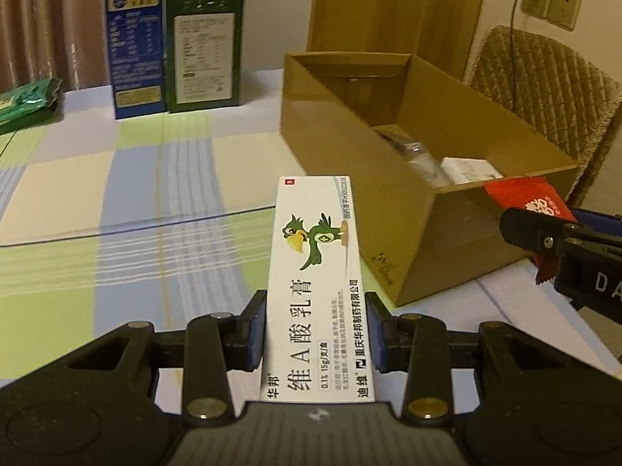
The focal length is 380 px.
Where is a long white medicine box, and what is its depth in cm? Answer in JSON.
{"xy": [316, 269], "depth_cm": 15.1}
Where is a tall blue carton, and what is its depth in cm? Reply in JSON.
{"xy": [133, 37], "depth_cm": 48.4}
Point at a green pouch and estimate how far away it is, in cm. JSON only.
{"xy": [6, 113], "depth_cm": 47.0}
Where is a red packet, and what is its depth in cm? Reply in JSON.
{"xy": [528, 200], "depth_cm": 17.6}
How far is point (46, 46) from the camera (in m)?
1.077
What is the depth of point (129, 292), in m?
0.309
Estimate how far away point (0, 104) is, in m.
0.473
